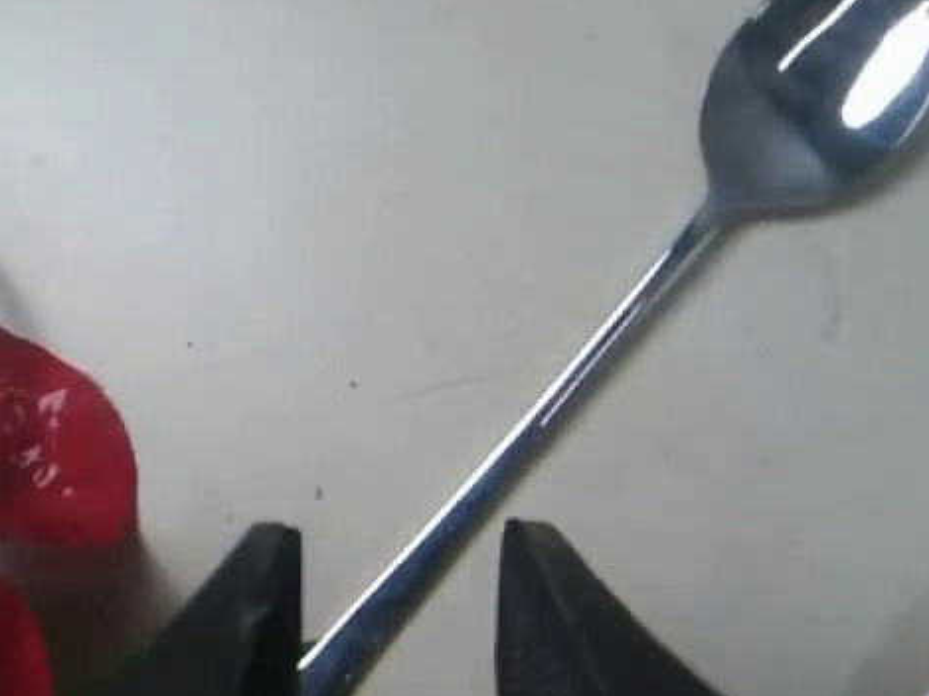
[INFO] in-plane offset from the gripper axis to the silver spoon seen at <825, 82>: 3.2 inches to the right; 2.0 inches up
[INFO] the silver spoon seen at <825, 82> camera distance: 7.4 inches
